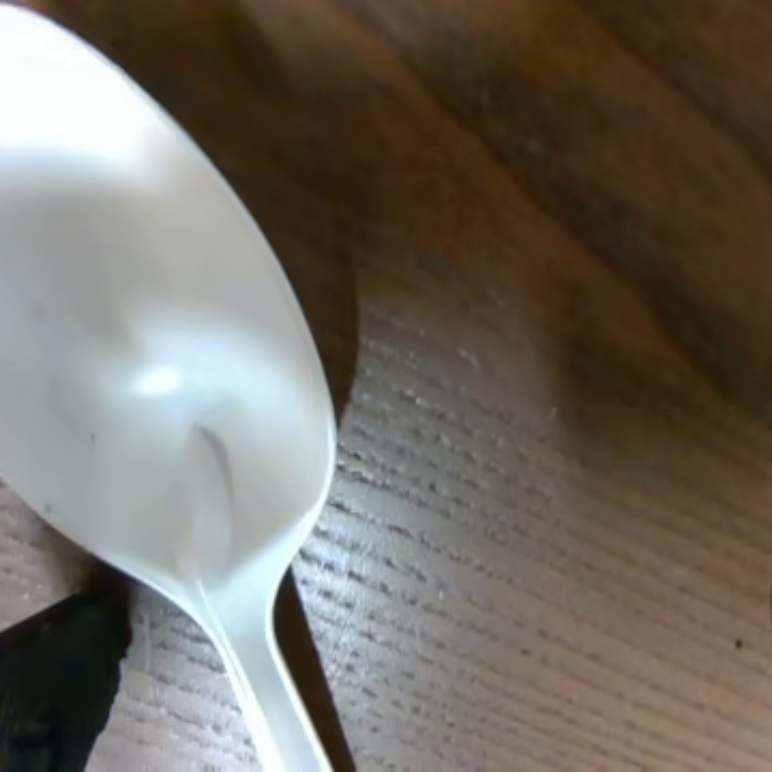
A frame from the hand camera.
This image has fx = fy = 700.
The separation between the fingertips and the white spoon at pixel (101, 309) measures 5.9 cm.
